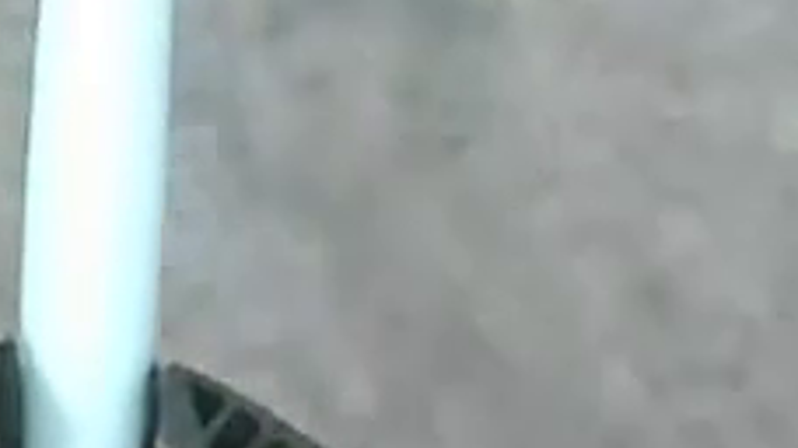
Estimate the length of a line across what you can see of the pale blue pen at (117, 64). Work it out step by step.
True span ~ 1.1 cm
Endpoints: (36, 58), (168, 69)
Span in pixels = sqrt((168 - 36)**2 + (69 - 58)**2) = 132 px
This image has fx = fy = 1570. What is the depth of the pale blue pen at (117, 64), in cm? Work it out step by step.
Distance = focal length * true span / span in pixels = 1570 * 1.1 / 132 = 13.1 cm
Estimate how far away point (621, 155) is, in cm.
31.1
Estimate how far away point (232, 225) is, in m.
0.294
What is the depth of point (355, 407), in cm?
29.7
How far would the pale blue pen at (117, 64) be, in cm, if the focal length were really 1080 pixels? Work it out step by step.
Distance = focal length * true span / span in pixels = 1080 * 1.1 / 132 = 9.0 cm
